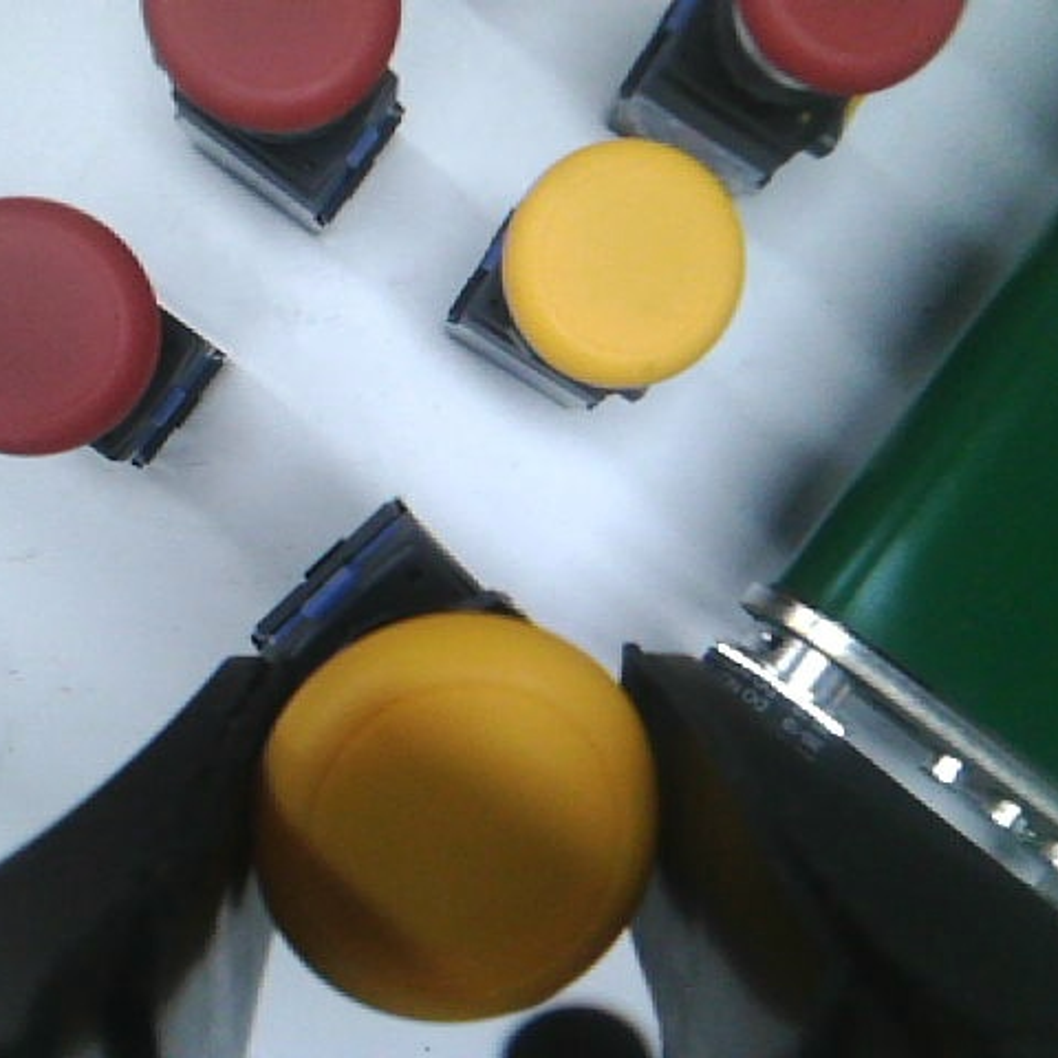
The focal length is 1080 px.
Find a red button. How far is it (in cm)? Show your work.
Location: (25, 318)
Endpoints: (25, 199), (25, 452)
Span in pixels = 452 - 199 = 253 px
Actual span: about 3.7 cm
Distance from the camera = focal length * actual span / span in pixels = 1080 * 3.7 / 253 = 15.8 cm
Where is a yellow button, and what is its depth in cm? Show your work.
Location: (622, 247)
Endpoints: (623, 139), (623, 386)
Span in pixels = 386 - 139 = 247 px
Actual span: about 3.8 cm
Distance from the camera = focal length * actual span / span in pixels = 1080 * 3.8 / 247 = 16.6 cm
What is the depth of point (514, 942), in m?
0.10
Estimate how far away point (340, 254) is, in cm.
23.8
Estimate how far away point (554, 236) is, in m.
0.17
